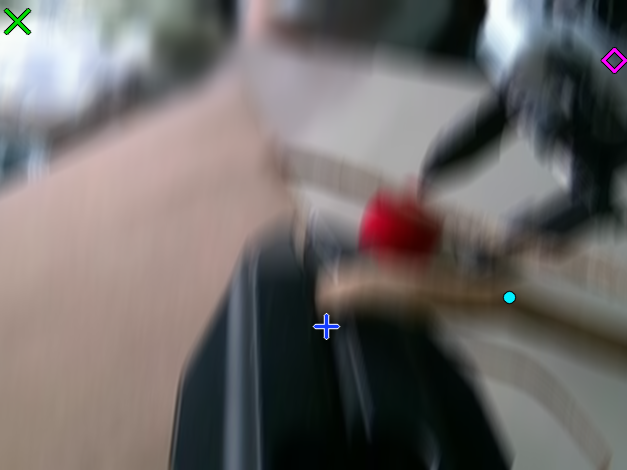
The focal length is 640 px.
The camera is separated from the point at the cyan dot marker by 2.9 inches.
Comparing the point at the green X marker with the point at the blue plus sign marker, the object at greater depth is the point at the green X marker.
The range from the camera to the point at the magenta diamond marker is 10.3 inches.
